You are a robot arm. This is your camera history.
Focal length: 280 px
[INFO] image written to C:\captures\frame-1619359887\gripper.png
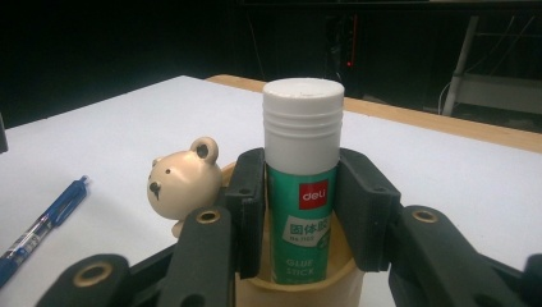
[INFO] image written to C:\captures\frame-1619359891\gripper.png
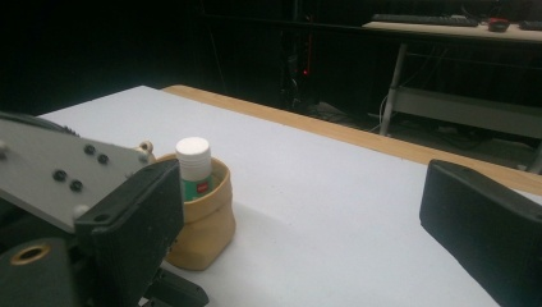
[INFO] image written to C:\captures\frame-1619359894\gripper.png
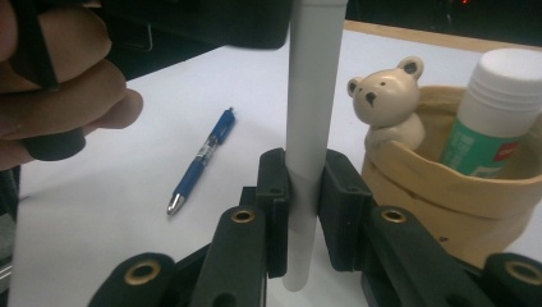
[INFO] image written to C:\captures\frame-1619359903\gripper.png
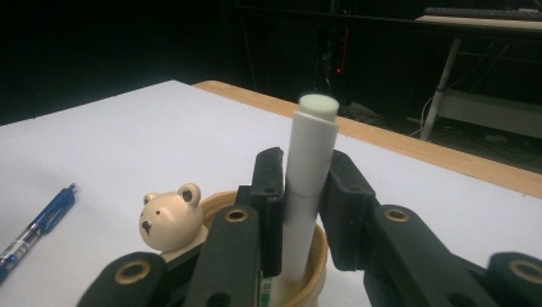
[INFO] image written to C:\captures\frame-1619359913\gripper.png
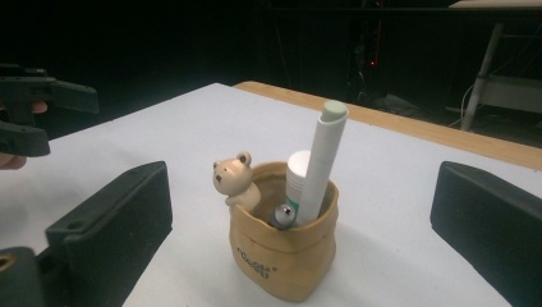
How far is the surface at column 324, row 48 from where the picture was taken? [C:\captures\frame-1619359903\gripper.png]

~190.7 cm

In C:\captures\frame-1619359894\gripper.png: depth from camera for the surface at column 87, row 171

~27.2 cm

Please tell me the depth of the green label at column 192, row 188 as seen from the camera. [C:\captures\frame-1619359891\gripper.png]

~21.9 cm

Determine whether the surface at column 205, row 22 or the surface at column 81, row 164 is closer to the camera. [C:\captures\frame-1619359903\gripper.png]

the surface at column 81, row 164

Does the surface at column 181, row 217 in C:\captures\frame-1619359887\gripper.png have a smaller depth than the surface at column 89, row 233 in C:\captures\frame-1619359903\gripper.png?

yes

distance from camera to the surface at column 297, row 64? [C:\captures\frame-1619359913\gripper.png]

~152.6 cm

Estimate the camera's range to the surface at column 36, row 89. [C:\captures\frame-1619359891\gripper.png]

~93.1 cm

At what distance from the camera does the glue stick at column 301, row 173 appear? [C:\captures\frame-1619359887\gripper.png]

~8.3 cm

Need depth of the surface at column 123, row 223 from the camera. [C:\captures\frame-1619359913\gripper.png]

~6.5 cm

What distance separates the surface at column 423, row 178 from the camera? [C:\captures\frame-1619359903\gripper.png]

~30.2 cm

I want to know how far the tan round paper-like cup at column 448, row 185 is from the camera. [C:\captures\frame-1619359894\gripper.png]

~10.8 cm

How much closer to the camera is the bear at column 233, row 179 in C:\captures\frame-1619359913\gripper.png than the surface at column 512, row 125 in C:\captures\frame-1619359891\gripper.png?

121.6 cm

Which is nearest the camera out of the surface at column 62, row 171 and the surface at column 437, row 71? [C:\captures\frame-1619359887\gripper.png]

the surface at column 62, row 171

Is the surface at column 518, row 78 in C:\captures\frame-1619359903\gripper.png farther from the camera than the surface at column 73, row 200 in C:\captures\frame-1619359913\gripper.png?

yes

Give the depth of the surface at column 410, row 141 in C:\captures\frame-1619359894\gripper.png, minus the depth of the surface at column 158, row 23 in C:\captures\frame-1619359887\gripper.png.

-94.4 cm

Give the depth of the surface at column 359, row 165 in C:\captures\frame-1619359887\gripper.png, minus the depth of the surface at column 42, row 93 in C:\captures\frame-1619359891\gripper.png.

-86.5 cm

